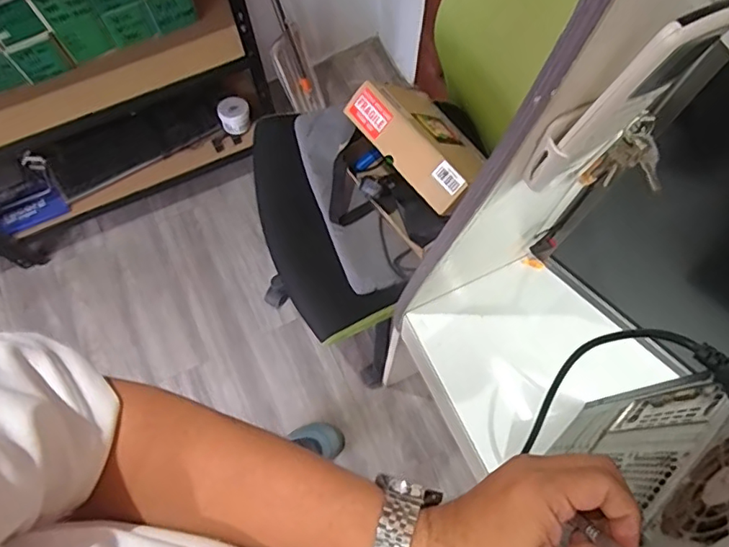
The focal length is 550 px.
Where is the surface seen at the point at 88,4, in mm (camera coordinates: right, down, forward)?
(-555, -540, 1118)

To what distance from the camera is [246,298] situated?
57.63 inches

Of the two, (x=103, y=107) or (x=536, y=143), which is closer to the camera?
(x=536, y=143)

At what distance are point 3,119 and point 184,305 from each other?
1.931 ft

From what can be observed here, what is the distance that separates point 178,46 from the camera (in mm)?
1222

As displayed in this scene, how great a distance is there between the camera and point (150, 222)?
5.148 ft

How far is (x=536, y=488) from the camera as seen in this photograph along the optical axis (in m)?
0.31

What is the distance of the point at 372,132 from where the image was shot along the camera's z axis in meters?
0.92

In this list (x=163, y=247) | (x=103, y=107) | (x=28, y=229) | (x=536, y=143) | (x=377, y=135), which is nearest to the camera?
(x=536, y=143)

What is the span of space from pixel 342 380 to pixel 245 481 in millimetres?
1062

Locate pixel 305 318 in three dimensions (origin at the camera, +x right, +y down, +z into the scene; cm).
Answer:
(-15.8, 11.9, 145.7)

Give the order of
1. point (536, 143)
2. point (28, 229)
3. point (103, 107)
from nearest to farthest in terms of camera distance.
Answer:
point (536, 143) < point (103, 107) < point (28, 229)

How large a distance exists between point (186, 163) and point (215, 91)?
218 mm

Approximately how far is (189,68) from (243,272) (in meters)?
0.53

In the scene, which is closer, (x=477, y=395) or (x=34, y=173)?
(x=477, y=395)

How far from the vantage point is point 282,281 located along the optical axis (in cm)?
142.7

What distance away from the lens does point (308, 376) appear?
1.41 metres

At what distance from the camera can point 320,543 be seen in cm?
33.2

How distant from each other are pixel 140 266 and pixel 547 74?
1410 mm

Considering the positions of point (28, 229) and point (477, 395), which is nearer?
point (477, 395)

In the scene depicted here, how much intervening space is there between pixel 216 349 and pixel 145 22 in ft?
2.53

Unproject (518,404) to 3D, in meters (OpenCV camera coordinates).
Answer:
(0.187, 0.159, 0.654)

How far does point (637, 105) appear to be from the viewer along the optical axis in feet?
1.09
